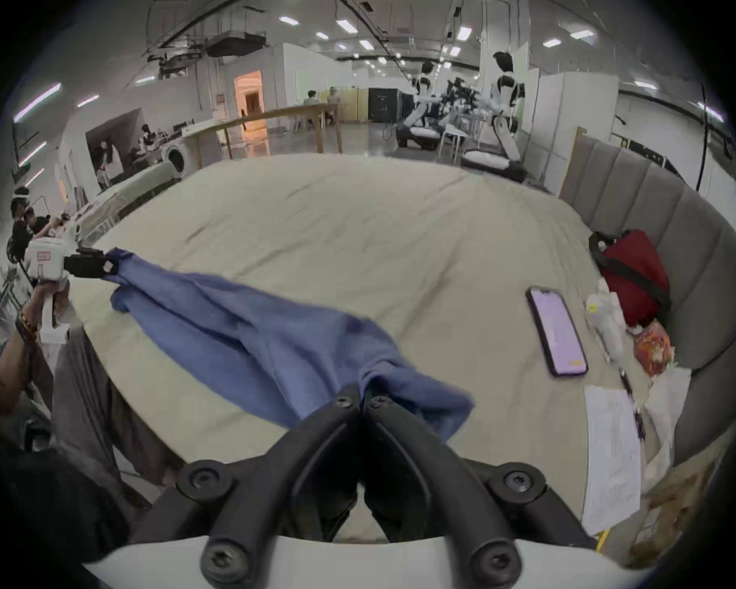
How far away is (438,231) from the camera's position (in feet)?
1.43

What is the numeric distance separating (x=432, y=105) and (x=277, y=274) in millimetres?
3940

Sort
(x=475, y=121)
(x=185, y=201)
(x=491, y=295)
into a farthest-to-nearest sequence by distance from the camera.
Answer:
(x=475, y=121) > (x=185, y=201) > (x=491, y=295)

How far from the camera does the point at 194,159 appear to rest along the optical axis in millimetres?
1806

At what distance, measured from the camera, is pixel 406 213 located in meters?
0.49

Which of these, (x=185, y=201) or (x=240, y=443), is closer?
(x=240, y=443)

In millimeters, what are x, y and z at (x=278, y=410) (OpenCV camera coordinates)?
(-78, 102, 173)

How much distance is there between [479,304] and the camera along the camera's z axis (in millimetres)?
304

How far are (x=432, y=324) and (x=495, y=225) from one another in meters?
0.36

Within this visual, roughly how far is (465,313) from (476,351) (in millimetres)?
60

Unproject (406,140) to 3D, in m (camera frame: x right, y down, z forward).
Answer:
(0.630, -2.444, 3.029)

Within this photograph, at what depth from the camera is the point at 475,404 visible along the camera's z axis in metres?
0.21

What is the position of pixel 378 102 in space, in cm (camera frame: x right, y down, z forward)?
(37.5, -639.4, 574.5)

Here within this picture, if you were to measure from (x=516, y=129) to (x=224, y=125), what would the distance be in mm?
2924

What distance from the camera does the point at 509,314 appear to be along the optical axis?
0.961ft

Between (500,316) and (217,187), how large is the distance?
99.7cm

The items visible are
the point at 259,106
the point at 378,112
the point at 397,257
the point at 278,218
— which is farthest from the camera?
the point at 378,112

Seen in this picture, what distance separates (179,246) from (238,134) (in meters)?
8.29

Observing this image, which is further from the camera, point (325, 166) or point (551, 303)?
point (325, 166)

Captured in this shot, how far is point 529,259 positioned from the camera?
15.25 inches

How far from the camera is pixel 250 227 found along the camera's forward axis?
1.453 feet

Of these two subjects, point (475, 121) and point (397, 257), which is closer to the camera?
point (397, 257)

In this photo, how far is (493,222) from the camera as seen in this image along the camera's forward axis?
483mm
